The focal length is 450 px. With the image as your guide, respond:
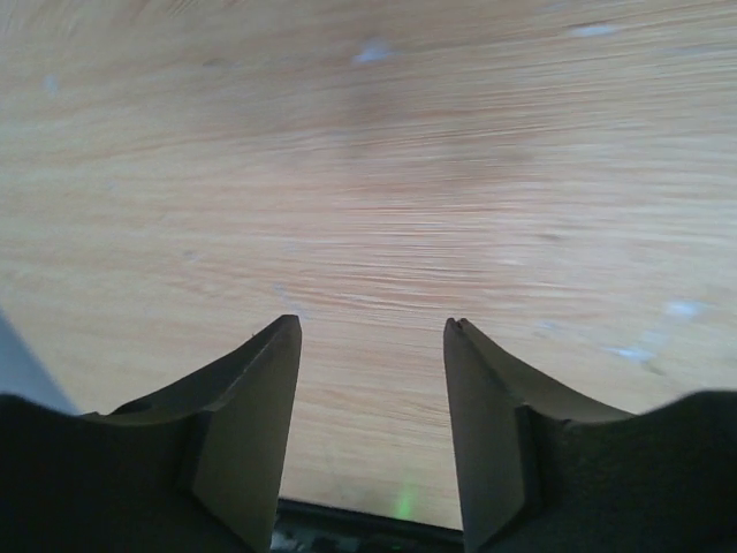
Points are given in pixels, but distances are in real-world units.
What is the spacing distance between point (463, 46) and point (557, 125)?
0.131 feet

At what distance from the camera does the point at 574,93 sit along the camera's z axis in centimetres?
14.0

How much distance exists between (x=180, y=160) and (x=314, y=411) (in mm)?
166

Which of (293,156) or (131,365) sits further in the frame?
(131,365)

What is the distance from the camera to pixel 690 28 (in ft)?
0.405

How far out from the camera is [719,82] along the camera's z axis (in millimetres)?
129

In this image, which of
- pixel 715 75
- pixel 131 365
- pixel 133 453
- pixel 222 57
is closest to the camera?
pixel 133 453

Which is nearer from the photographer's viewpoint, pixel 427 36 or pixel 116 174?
pixel 427 36

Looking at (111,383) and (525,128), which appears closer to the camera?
(525,128)

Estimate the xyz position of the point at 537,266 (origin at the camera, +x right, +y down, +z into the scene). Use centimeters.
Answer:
(6.7, -0.4, 18.0)

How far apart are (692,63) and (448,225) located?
0.294 feet

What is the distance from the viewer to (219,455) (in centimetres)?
7.4

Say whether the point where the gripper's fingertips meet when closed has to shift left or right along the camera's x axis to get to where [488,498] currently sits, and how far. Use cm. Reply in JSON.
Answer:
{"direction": "right", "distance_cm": 3.0}

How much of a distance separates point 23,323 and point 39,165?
148 mm

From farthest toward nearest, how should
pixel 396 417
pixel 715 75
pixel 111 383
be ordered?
pixel 111 383, pixel 396 417, pixel 715 75

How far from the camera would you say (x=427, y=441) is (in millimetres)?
267

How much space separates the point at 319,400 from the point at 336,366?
3.6cm

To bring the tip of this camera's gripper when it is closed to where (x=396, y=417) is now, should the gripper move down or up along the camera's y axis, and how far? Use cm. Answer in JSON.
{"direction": "down", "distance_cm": 6.3}

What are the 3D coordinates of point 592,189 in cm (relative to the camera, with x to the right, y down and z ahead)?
(7.8, -3.1, 15.6)

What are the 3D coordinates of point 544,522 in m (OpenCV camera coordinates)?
(0.026, 0.037, 0.067)

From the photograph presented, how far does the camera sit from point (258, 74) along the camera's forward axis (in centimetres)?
16.3

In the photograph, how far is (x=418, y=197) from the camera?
0.575 feet

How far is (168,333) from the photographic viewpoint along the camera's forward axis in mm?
272

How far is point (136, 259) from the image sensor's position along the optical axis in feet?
0.787

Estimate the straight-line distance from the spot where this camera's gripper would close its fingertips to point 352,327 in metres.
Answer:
0.078

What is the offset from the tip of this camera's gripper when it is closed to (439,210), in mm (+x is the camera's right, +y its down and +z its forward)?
(34, -44, 27)

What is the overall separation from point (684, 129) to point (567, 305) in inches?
3.03
